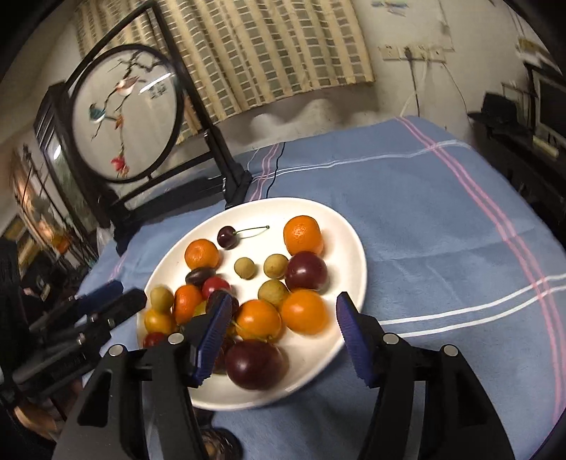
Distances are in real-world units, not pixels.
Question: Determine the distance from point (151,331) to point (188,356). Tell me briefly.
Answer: About 150 mm apart.

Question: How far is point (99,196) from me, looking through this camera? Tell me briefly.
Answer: 383 mm or so.

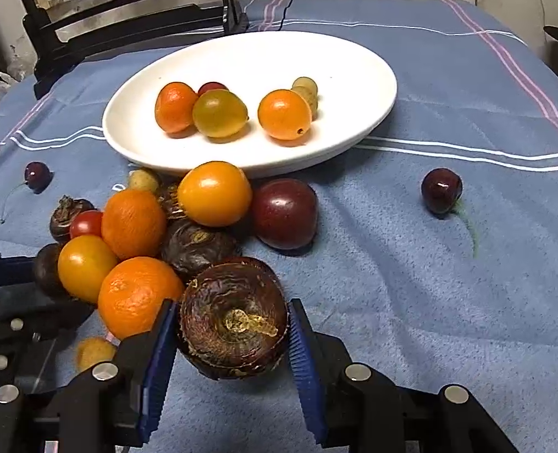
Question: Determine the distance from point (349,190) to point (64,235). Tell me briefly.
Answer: About 195 mm apart.

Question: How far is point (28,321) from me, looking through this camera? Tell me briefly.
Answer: 133 mm or so.

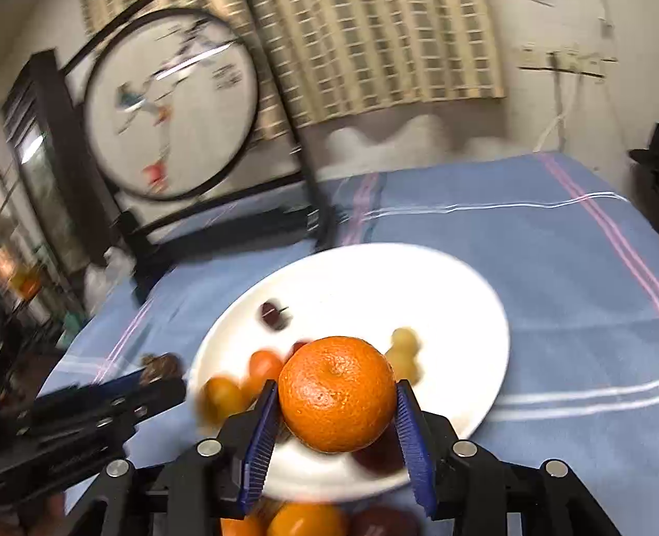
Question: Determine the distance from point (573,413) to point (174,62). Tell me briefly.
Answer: About 564 mm apart.

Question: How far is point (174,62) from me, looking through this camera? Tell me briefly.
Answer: 333 mm or so.

